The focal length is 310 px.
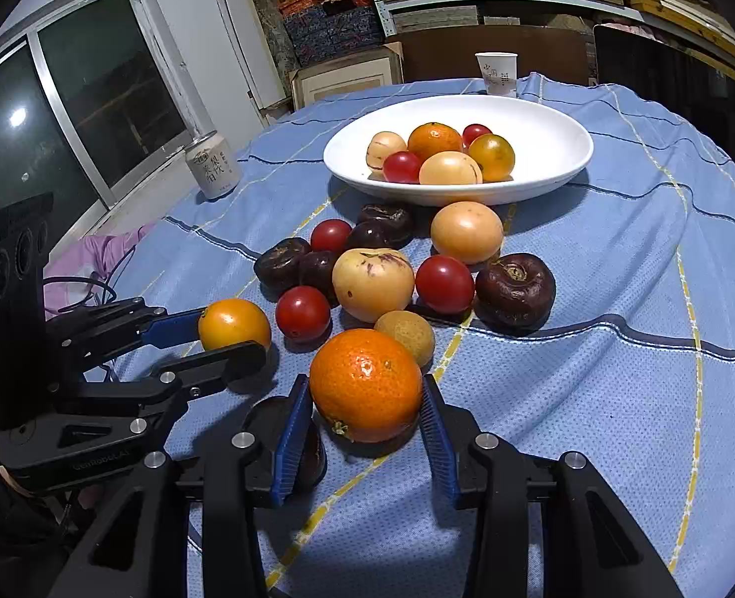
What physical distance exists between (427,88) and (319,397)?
0.653 m

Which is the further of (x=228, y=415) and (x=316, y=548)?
(x=228, y=415)

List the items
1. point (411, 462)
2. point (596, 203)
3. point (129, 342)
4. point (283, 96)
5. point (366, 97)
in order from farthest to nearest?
point (283, 96)
point (366, 97)
point (596, 203)
point (129, 342)
point (411, 462)

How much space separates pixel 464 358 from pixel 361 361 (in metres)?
0.060

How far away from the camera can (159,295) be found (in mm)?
250

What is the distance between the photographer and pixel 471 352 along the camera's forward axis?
139 millimetres

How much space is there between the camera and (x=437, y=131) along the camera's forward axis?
0.710ft

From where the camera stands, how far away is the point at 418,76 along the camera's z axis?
43.85 inches

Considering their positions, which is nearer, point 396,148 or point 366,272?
point 366,272

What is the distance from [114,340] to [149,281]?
0.643 feet

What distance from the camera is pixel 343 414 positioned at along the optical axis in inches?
3.90

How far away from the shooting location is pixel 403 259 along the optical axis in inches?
5.83

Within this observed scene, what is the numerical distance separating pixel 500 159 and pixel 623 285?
0.404 ft

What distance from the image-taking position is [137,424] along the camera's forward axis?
0.078 metres

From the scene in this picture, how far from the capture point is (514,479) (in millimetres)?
58

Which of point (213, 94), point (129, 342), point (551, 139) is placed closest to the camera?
point (129, 342)

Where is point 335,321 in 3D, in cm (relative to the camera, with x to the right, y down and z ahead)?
(-1.8, 1.3, 17.4)

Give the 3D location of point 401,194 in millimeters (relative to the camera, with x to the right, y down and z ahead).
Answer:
(22, -69, 195)

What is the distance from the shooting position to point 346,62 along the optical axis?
1.177m

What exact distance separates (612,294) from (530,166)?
0.151 metres

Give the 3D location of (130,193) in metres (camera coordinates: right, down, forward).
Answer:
(-0.996, -0.452, 0.952)

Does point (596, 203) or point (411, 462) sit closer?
point (411, 462)

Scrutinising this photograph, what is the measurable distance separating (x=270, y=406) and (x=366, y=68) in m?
1.534
